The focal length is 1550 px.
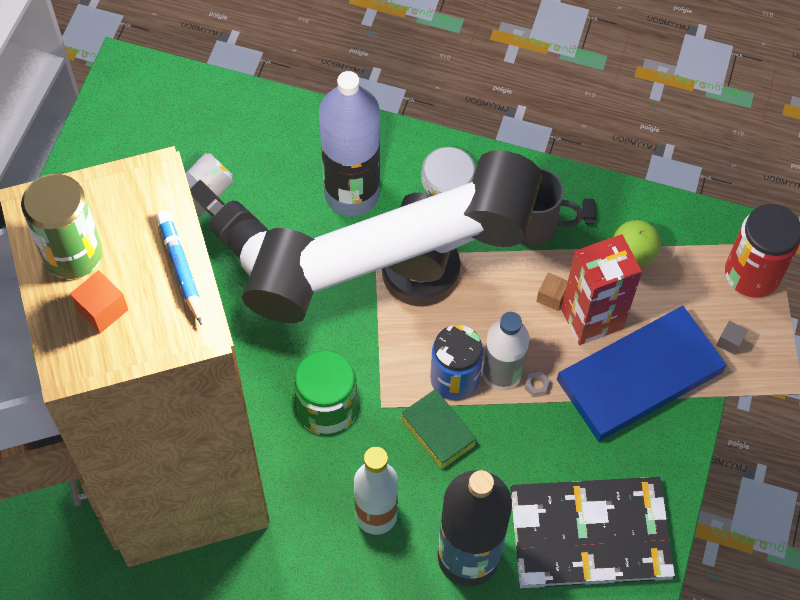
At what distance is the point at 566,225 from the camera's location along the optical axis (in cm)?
239.3

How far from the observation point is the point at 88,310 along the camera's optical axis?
64.47 inches

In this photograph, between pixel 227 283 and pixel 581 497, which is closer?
pixel 581 497

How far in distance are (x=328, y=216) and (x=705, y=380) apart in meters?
0.632

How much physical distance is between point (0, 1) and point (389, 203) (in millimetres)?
783

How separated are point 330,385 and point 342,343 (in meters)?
0.169

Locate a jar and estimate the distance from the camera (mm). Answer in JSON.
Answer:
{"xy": [456, 362], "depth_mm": 2186}

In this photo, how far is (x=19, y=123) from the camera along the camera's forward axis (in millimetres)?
2809

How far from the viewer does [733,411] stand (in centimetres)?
308.8

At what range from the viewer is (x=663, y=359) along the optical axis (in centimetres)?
229.0

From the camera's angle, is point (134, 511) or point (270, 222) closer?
point (134, 511)

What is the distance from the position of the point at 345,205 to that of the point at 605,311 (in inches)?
17.40

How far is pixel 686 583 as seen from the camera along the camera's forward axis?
9.618 feet

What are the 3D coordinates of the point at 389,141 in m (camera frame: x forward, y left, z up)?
(2.490, 0.017, 0.255)

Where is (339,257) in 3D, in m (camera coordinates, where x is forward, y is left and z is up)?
(2.092, 0.082, 0.057)

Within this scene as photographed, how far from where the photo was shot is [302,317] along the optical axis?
2112mm

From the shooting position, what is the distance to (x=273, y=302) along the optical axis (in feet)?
6.874

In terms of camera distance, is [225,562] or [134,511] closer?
[134,511]
